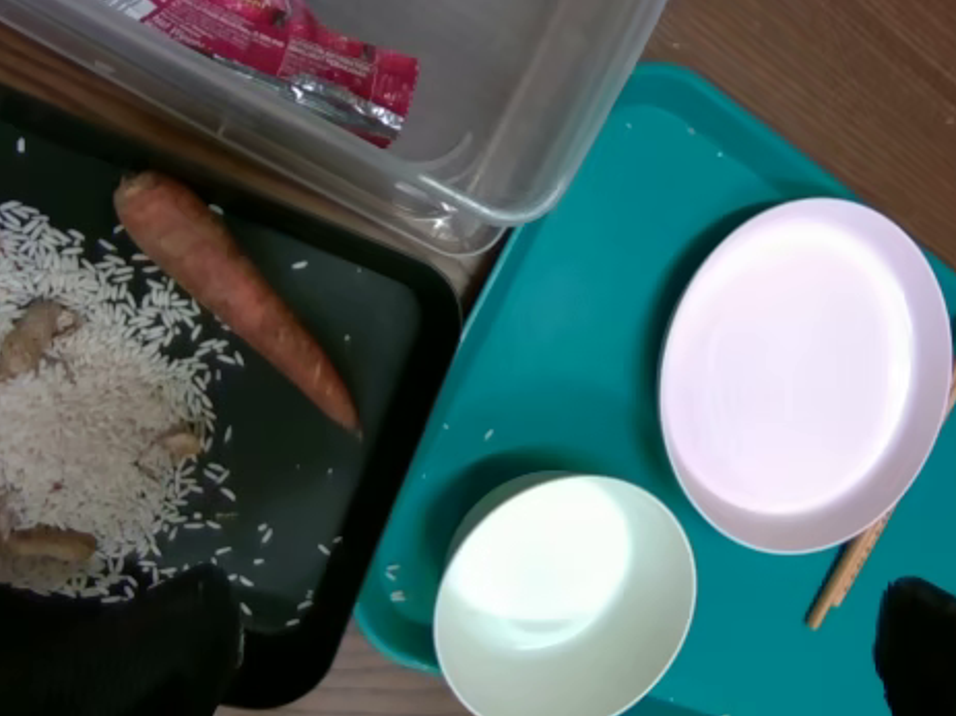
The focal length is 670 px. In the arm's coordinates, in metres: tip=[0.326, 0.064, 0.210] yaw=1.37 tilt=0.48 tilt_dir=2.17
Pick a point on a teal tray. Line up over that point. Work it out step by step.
Teal tray: at (546, 401)
Where the gripper would land: (391, 385)
Gap right in the picture ≈ 0.073 m
Gap up in the picture ≈ -0.011 m
Picture right, in the arm's axes = (cos(yaw), sin(yaw)) = (cos(1.37), sin(1.37)) = (0.199, 0.980)
Picture up, in the arm's axes = (-sin(yaw), cos(yaw)) = (-0.980, 0.199)
Move = gap right × picture right + gap up × picture up = 0.073 × (0.199, 0.980) + (-0.011) × (-0.980, 0.199) = (0.025, 0.069) m
New position = tip + move = (0.326, 0.064) + (0.025, 0.069) = (0.351, 0.133) m
Distance to move = √(0.025² + 0.069²) = 0.073 m
Lined up to begin with (within 0.02 m)? 0.073 ≥ 0.02, so no
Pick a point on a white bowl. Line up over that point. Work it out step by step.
White bowl: at (564, 609)
Where the gripper would land: (391, 385)
Gap right in the picture ≈ 0.083 m
Gap up in the picture ≈ -0.117 m
Picture right, in the arm's axes = (cos(yaw), sin(yaw)) = (cos(1.37), sin(1.37)) = (0.199, 0.980)
Picture up, in the arm's axes = (-sin(yaw), cos(yaw)) = (-0.980, 0.199)
Move = gap right × picture right + gap up × picture up = 0.083 × (0.199, 0.980) + (-0.117) × (-0.980, 0.199) = (0.131, 0.058) m
New position = tip + move = (0.326, 0.064) + (0.131, 0.058) = (0.457, 0.122) m
Distance to move = √(0.131² + 0.058²) = 0.143 m
Lined up to begin with (within 0.02 m)? 0.143 ≥ 0.02, so no
